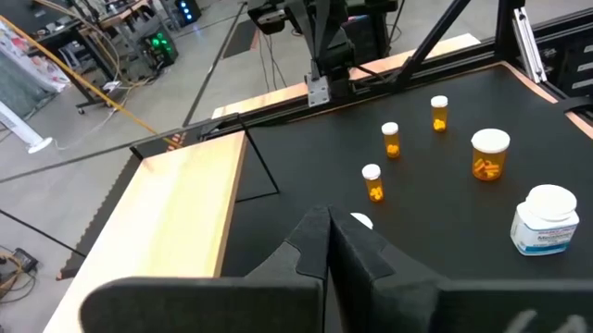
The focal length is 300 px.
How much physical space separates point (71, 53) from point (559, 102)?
517.6cm

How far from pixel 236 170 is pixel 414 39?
2751mm

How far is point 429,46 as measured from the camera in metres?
0.627

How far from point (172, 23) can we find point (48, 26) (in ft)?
6.546

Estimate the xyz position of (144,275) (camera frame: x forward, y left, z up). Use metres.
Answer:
(0.328, 0.171, -0.116)

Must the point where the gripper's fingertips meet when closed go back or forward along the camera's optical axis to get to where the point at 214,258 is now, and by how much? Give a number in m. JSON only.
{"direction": "forward", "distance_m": 0.205}

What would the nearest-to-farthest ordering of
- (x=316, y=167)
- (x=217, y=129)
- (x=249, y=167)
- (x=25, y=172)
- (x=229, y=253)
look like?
1. (x=229, y=253)
2. (x=316, y=167)
3. (x=249, y=167)
4. (x=217, y=129)
5. (x=25, y=172)

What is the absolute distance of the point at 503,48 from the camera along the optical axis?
2.059 feet

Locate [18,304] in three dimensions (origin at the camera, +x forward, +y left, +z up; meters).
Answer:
(1.790, 1.684, -0.812)

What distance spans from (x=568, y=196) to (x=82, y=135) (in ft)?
13.650

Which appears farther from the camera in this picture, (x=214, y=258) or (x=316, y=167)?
(x=316, y=167)

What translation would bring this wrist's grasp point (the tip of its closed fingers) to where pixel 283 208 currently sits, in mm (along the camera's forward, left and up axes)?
(426, 37, -50)

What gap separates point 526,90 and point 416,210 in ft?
1.132

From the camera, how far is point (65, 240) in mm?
2081

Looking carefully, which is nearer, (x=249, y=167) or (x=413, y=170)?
(x=413, y=170)

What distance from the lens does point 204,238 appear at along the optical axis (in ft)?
1.116

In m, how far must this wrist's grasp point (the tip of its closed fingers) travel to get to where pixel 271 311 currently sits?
0.075

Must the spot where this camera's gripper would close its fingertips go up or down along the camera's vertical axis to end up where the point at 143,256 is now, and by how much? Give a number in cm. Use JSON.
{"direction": "down", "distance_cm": 8.3}

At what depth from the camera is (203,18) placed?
5.620 metres

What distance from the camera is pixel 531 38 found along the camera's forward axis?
572mm

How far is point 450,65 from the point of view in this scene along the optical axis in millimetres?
665

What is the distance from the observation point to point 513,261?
1.176 ft

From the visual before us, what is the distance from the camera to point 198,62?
158.06 inches

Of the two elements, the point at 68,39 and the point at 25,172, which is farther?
the point at 68,39

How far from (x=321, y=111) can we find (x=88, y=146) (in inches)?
129.62

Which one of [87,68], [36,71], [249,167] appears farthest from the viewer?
[36,71]

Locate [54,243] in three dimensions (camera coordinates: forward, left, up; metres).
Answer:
(2.114, 1.744, -0.527)
